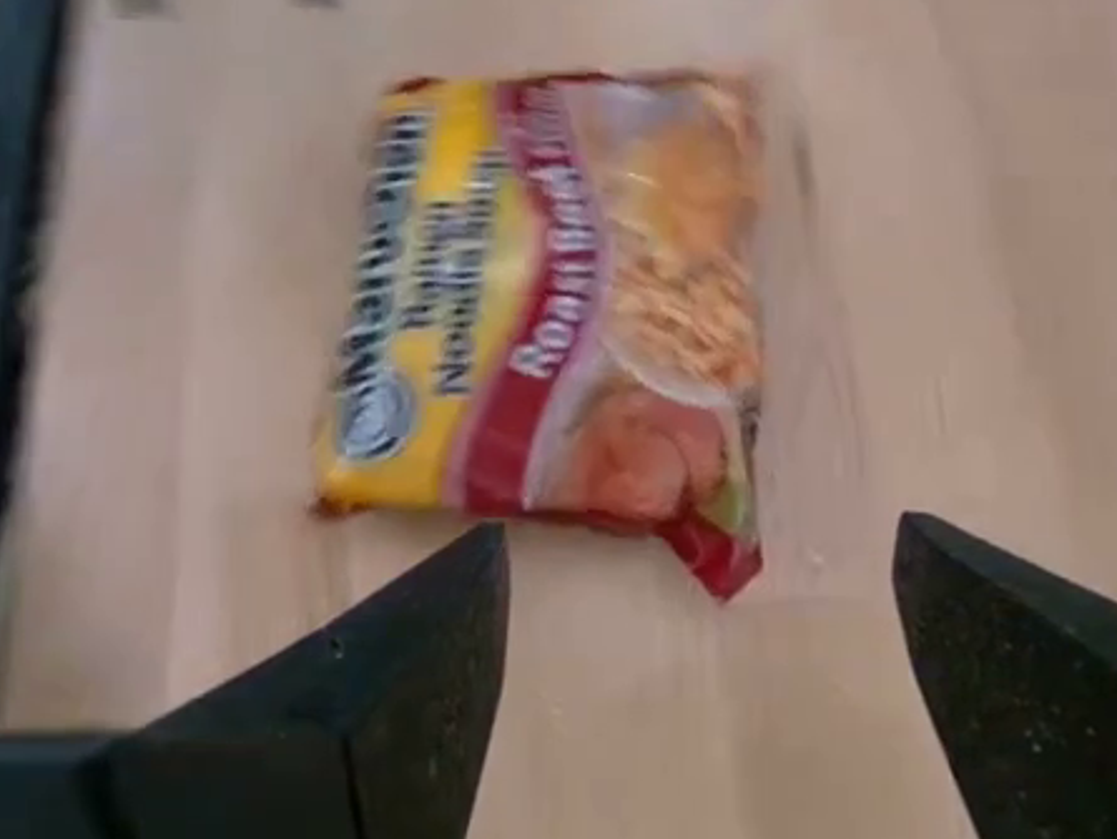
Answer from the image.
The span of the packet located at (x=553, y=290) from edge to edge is 10.1 centimetres.
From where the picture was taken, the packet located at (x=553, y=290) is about 19.1 centimetres away.
